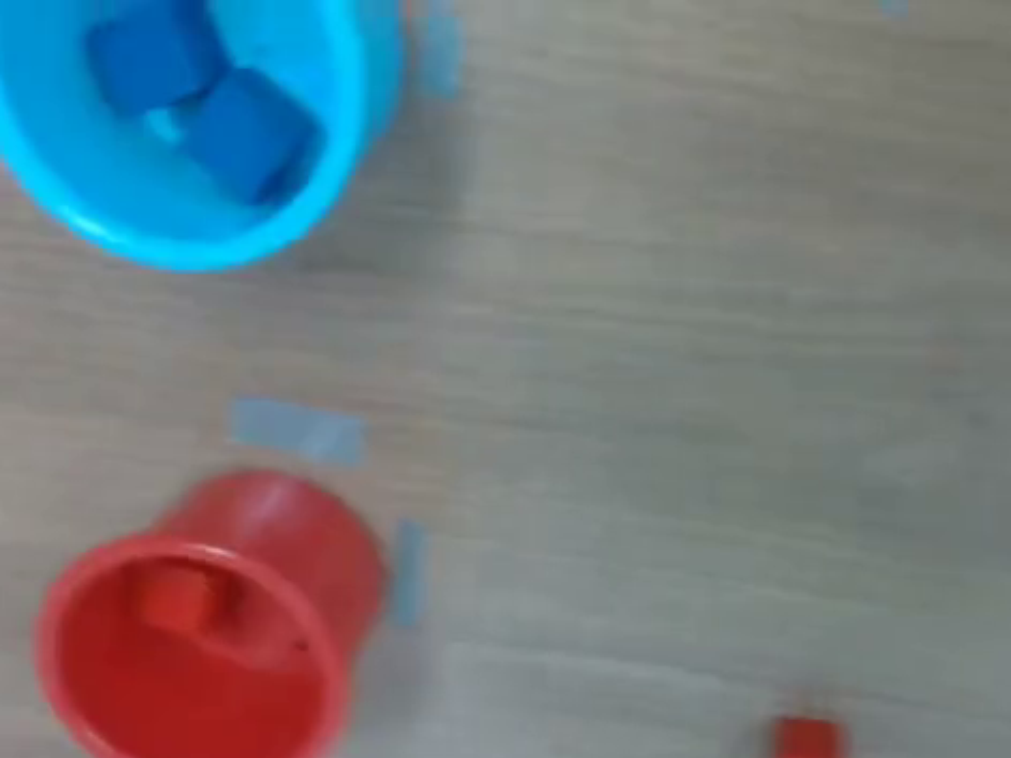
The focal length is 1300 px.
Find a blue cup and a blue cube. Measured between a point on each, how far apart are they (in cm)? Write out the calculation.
Blue cup: at (112, 176), depth ≈ 35.7 cm
Blue cube: at (249, 133), depth ≈ 37.3 cm
Difference in the image plane ≈ 3.5 cm
Depth difference = 37.3 − 35.7 = 1.6 cm
Distance = √(difference in the image plane² + depth difference²) = √(3.5² + 1.6²) = 3.8 cm
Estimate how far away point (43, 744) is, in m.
0.511
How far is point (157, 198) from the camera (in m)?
0.362
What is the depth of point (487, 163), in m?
0.401
